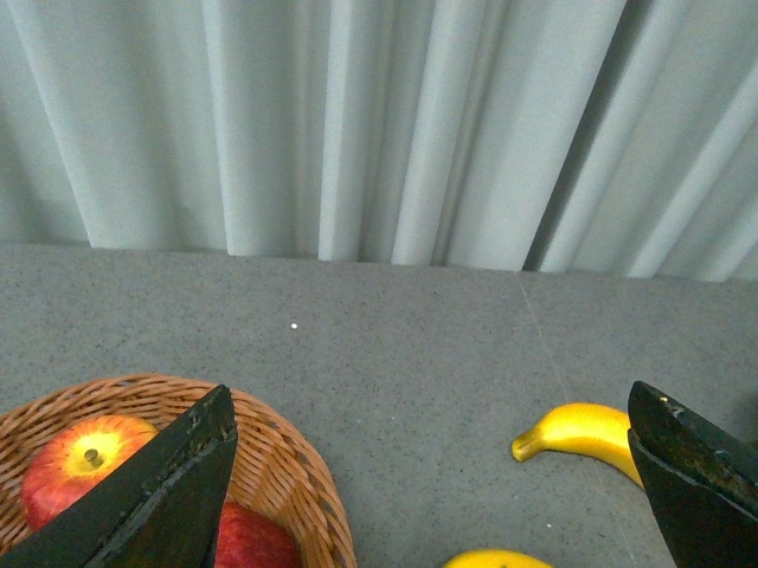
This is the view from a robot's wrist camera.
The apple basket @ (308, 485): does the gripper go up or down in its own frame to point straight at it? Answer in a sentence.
It's down in the gripper's frame.
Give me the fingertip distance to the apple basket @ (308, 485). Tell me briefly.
Roughly 18.8cm.
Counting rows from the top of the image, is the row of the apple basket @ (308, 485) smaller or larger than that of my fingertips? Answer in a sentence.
The row number is larger for the apple basket @ (308, 485).
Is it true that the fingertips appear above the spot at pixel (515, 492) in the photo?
Yes.
